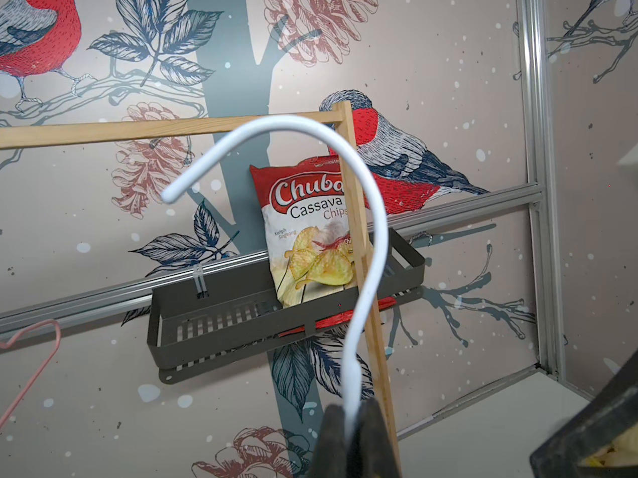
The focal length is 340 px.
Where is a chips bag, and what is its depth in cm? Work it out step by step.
Pixel: (300, 191)
Edges: (294, 165), (321, 296)
Span in the image = sqrt((321 - 294)^2 + (296 - 165)^2) = 134 px
Actual span: about 21.3 cm
Distance from the camera = focal length * actual span / span in the image = 340 * 21.3 / 134 = 54.0 cm
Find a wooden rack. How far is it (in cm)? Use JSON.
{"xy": [82, 135], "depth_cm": 23.4}
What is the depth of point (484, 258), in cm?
80.2
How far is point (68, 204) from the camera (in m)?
0.500
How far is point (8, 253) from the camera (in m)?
0.478
